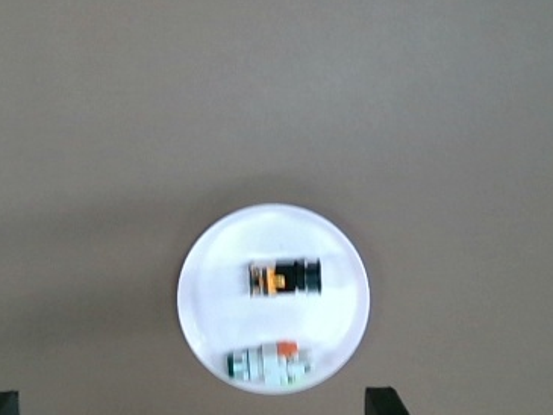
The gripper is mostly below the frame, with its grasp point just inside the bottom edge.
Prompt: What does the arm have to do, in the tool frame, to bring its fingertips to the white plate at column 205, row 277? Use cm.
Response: left by 1.0 cm, down by 7.7 cm and forward by 40.6 cm

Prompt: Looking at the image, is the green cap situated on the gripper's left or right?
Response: right

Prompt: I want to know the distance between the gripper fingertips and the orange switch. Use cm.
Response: 38.7 cm

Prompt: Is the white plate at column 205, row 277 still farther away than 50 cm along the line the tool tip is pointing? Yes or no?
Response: no

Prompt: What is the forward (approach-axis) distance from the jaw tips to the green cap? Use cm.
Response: 38.0 cm

